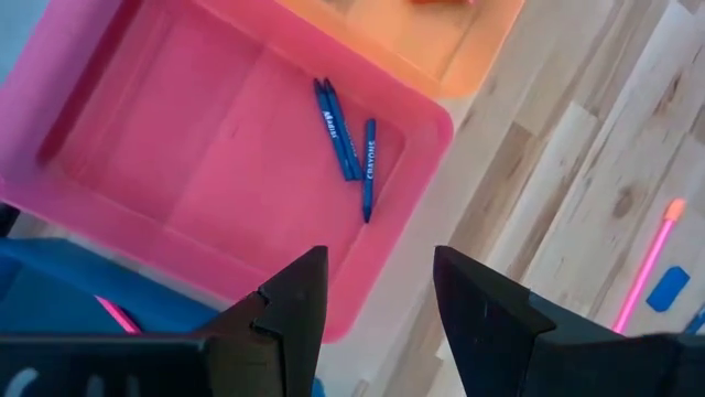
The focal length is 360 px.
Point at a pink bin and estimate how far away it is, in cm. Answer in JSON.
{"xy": [167, 153], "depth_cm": 28.0}
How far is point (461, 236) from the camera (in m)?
0.33
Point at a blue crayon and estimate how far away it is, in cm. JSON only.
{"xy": [328, 120], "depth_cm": 29.2}
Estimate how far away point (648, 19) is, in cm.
34.7
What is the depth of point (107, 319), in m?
0.28
